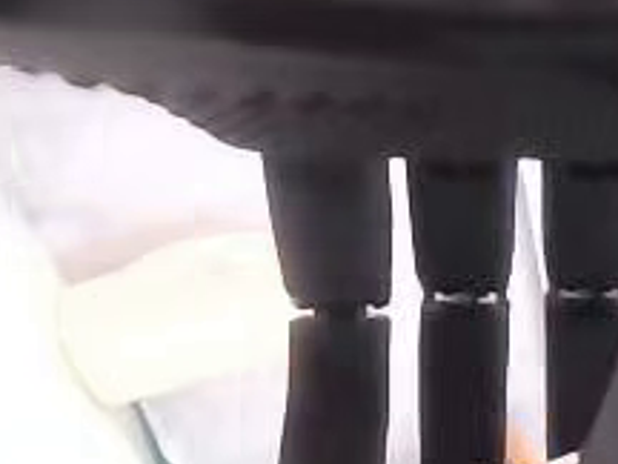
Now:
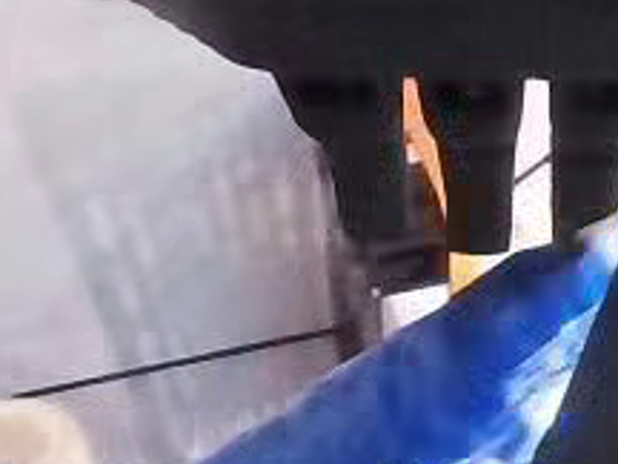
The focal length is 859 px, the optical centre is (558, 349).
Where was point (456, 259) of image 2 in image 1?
moved
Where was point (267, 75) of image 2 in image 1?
moved
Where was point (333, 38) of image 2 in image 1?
on the gripper
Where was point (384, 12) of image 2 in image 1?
on the gripper
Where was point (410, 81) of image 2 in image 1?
on the gripper
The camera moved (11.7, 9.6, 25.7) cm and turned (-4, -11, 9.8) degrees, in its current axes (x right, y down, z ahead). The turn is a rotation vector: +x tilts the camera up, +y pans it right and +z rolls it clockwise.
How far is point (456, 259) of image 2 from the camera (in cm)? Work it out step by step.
Same point in image 1: it moved, so can't triangulate
Depth ≈ 6.6 cm
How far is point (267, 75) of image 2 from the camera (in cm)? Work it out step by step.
Same point in image 1: it moved, so can't triangulate
Depth ≈ 5.3 cm
